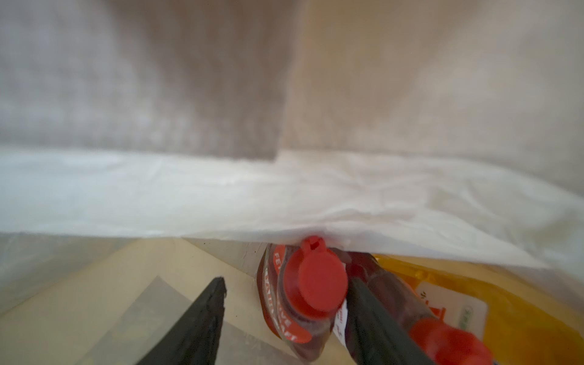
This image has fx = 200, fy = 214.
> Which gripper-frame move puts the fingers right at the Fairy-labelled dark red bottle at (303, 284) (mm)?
6 millimeters to the right, 18 millimeters up and 10 millimeters back
